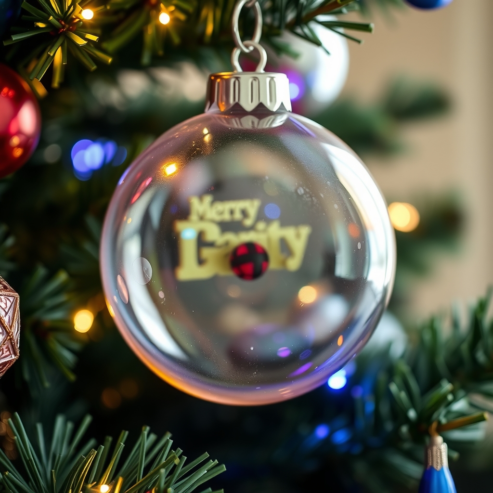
need width of the clear glass ornament ball at (249,210)
Answer in a sentence.
=> The physical width of the clear glass ornament ball at (249,210) comes out to 8.1 cm.
The silver metallic crown cap at (248,90) to the clear glass ornament ball at (249,210), how far? Answer in a sentence.
=> As the crow flies, the silver metallic crown cap at (248,90) to the clear glass ornament ball at (249,210) is 3.4 cm.
Estimate how far from the lens the silver metallic crown cap at (248,90) is. Answer in a sentence.
=> The silver metallic crown cap at (248,90) lies at roughly 23.8 cm from the camera.
what is distance of the metal hanging loop at (251,47) to the camera
Answer in a sentence.
=> From the look of it, the metal hanging loop at (251,47) is 25.2 cm from the camera.
Estimate the physical length of the silver metallic crown cap at (248,90) from the picture. Answer in a sentence.
=> The longest measurement of the silver metallic crown cap at (248,90) is around 2.2 cm.
